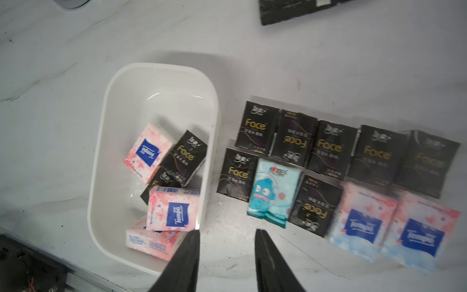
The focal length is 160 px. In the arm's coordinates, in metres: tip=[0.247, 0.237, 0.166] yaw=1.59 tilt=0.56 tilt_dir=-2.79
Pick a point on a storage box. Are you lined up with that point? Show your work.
Storage box: at (121, 101)
Spot straight below the gripper: (247, 193)
Offset right in the image ≈ -0.188 m
Offset up in the image ≈ 0.122 m
Image right, in the arm's axes = (cos(yaw), sin(yaw)) = (cos(1.59), sin(1.59)) = (-0.019, 1.000)
Image up, in the arm's axes = (-sin(yaw), cos(yaw)) = (-1.000, -0.019)
Move = offset right × image right + offset up × image up = -0.188 × (-0.019, 1.000) + 0.122 × (-1.000, -0.019) = (-0.118, -0.190) m
Target = tip + move = (0.247, 0.237) + (-0.118, -0.190) = (0.129, 0.047) m
Length of the move = √((-0.118)² + (-0.190)²) = 0.224 m
Lined up (within 0.02 m)? 0.224 ≥ 0.02, so no
